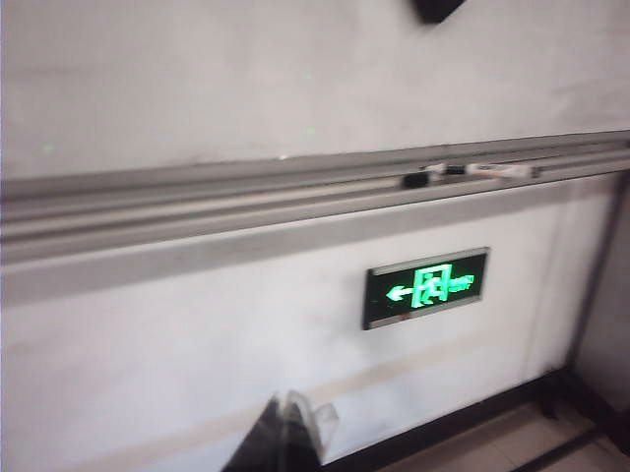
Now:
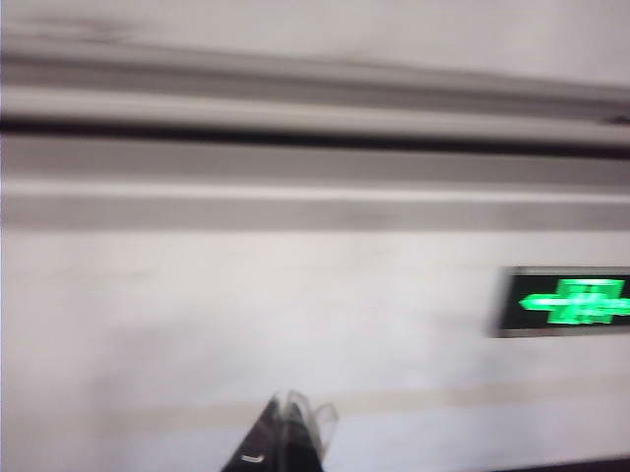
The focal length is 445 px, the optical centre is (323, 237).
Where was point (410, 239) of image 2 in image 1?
[281, 263]
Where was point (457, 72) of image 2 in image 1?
[277, 160]
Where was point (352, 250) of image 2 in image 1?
[230, 282]
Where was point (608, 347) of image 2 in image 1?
[457, 317]
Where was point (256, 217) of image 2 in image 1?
[130, 271]
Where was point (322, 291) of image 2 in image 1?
[207, 324]
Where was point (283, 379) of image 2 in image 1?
[184, 410]
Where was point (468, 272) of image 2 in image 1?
[335, 281]
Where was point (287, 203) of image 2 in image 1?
[160, 252]
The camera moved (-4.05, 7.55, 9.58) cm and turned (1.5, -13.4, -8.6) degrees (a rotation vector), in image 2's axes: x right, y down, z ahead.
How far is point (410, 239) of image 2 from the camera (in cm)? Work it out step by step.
Match in image 1: (281, 263)
Lens distortion: small
Corrected for the turn = (281, 263) rotated by (-1.5, 13.4, 8.6) degrees = (381, 276)
Disparity in y = 276 - 239 = 37 px
Pixels from centre = 276 - 237 = 39 px
Depth = (focal length × move down - pixels from centre × move ahead) / disparity = (445 × 7.55 - 39 × 9.58) / 37 = (3359.75 - 373.62) / 37 = 2986.13 / 37 = 80.7 cm
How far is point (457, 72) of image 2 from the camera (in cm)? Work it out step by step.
Match in image 1: (277, 160)
Lens distortion: small
Corrected for the turn = (277, 160) rotated by (-1.5, 13.4, 8.6) degrees = (392, 173)
Disparity in y = 173 - 72 = 101 px
Pixels from centre = 173 - 237 = -64 px
Depth = (focal length × move down - pixels from centre × move ahead) / disparity = (445 × 7.55 - (-64) × 9.58) / 101 = (3359.75 - (-613.12)) / 101 = 3972.87 / 101 = 39.3 cm
